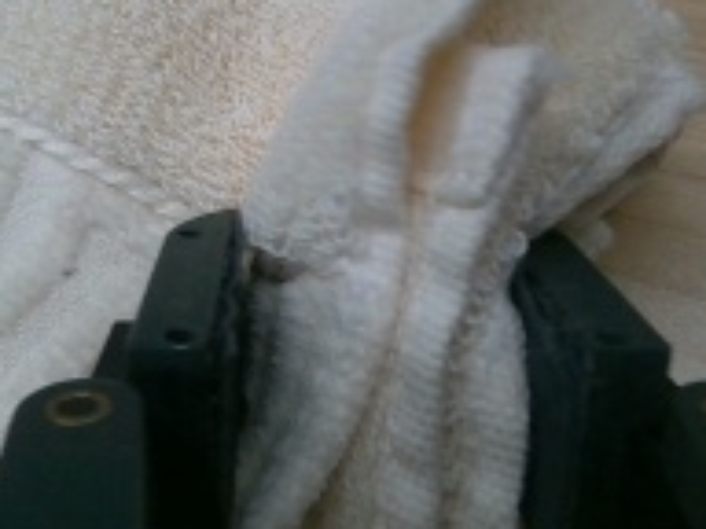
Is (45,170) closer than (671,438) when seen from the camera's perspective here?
No

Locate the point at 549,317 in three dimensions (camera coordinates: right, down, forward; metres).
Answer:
(0.019, 0.005, 0.080)

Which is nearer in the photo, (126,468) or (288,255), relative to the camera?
(126,468)

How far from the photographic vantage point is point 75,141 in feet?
0.300

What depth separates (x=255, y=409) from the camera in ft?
0.280

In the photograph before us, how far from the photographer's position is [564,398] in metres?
0.076

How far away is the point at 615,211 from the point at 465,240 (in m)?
0.041

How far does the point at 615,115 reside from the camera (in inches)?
3.53

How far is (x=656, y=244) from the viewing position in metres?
0.113

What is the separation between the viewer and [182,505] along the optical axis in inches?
2.93

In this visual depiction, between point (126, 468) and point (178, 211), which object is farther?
point (178, 211)

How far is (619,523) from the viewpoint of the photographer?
77 mm

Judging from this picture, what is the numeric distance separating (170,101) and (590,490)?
0.202 feet

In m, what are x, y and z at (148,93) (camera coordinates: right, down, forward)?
(-0.024, -0.020, 0.093)

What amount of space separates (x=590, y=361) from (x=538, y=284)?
0.044 ft

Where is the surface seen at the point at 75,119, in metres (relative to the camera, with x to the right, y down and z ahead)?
(-0.033, -0.017, 0.092)

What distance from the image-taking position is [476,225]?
0.082 metres

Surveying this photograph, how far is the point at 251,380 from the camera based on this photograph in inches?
3.41

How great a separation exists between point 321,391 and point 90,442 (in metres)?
0.026

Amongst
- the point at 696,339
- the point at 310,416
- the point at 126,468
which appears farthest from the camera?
the point at 696,339

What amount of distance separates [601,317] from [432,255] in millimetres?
17

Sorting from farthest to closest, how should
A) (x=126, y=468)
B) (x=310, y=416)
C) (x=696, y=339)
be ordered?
(x=696, y=339) → (x=310, y=416) → (x=126, y=468)
